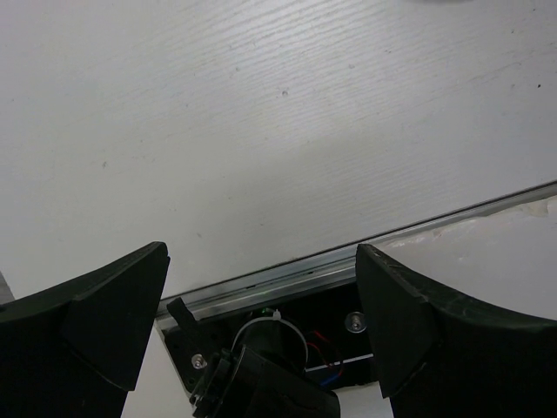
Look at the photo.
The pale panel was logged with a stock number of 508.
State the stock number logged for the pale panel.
The pale panel's stock number is 508.

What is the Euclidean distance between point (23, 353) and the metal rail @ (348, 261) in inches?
Point (23, 353) and the metal rail @ (348, 261) are 10.0 inches apart.

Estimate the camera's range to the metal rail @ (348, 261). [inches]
The camera depth at the metal rail @ (348, 261) is 11.5 inches.

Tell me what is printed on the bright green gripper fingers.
The gripper fingers are black, not bright green.

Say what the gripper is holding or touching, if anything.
The gripper isn't holding anything between its open fingers.

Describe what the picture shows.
Two black gripper fingers are open over a pale, faintly grained surface, with a metal strip running along its edge and a dark recess containing wires and round fittings below.

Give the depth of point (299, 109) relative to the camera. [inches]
The camera sees point (299, 109) at a depth of 10.6 inches.

